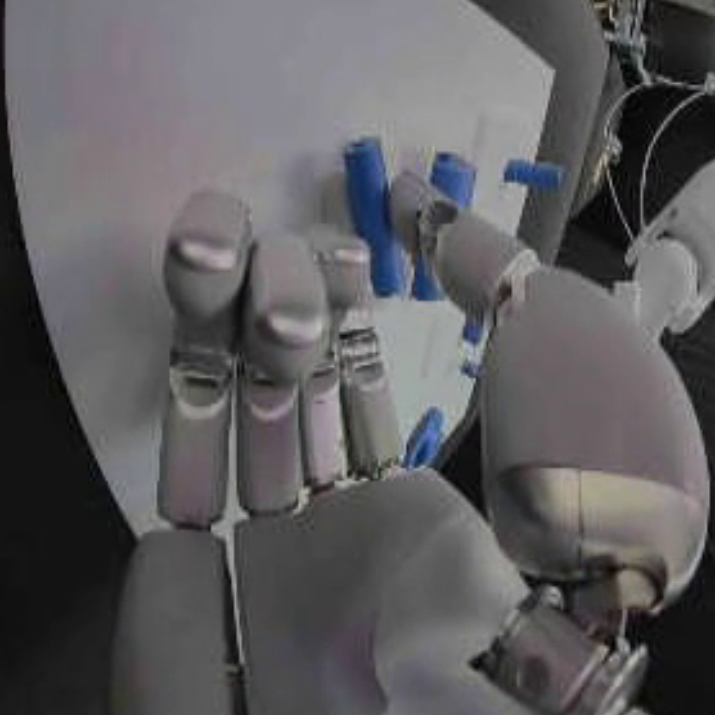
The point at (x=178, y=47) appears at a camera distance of 7.4 centimeters.
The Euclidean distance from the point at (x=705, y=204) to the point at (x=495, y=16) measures 36.7 centimeters.
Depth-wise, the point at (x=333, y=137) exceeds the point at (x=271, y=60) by 3.1 centimeters.
